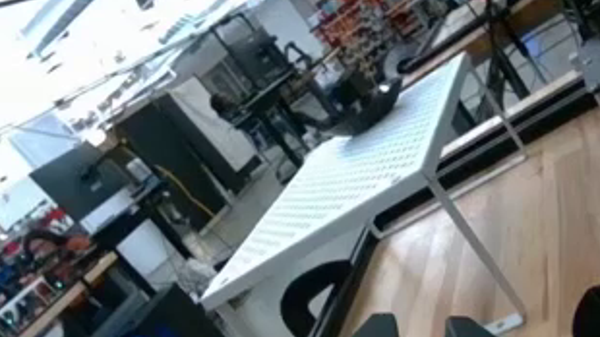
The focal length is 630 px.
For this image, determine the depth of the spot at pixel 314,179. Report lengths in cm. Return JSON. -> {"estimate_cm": 63}
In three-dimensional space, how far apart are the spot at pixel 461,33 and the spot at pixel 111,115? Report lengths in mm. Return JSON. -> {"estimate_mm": 3368}
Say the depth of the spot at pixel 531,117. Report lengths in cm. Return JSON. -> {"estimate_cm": 75}
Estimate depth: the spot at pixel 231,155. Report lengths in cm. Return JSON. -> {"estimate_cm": 497}
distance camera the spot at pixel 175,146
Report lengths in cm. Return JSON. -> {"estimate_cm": 474}
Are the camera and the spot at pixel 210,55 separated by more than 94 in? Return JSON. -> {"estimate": true}
